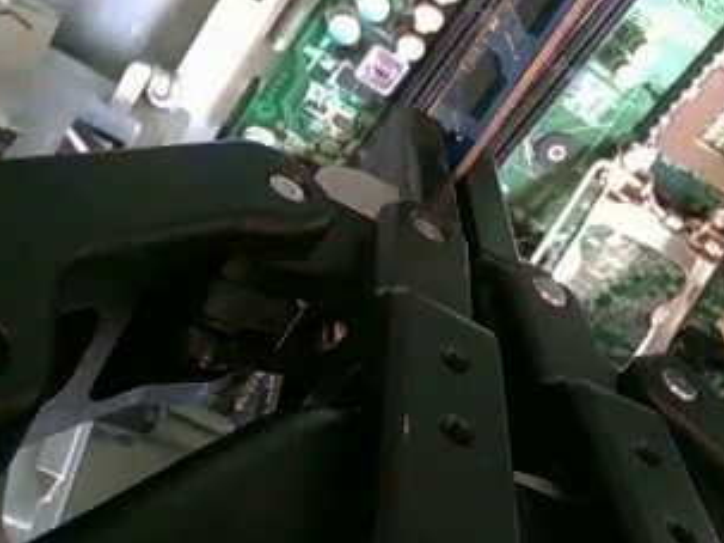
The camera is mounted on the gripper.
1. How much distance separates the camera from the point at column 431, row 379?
About 3.5 in.
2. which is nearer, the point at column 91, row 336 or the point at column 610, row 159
The point at column 91, row 336, by the look of it.
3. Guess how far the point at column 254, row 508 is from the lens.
The depth is 3.0 in.
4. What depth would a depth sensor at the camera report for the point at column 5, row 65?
About 8.2 in from the camera.
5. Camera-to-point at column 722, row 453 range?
Looks like 4.2 in.
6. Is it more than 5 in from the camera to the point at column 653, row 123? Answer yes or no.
yes
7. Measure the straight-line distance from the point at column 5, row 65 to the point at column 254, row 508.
Around 6.4 in, point to point.
